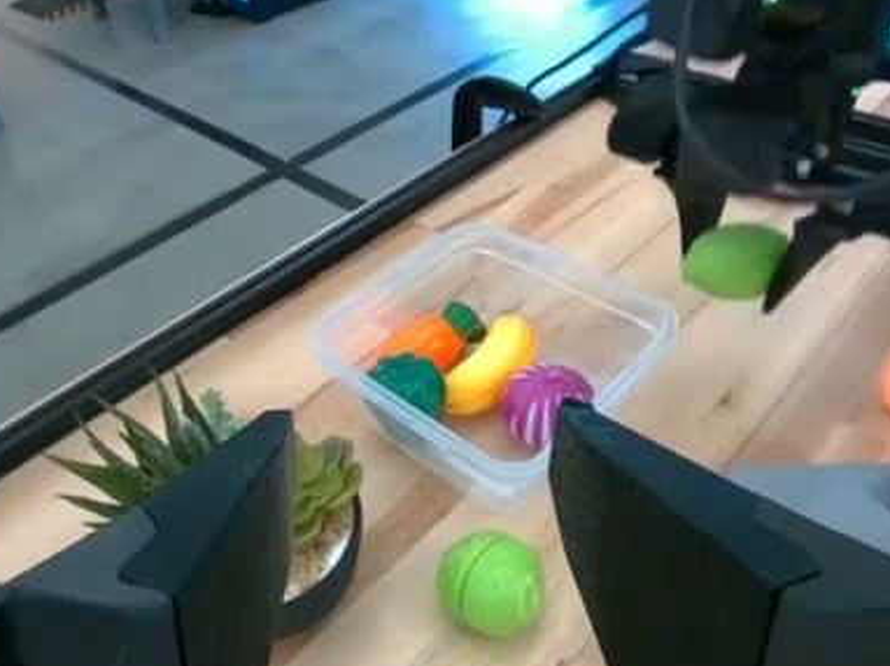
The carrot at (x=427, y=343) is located 380 millimeters from the end effector's fingertips.
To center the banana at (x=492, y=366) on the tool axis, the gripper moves 80 millimeters to the right and 141 millimeters down.
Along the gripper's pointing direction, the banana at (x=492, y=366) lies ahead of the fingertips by 337 millimeters.
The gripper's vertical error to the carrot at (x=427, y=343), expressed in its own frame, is 133 millimeters down.
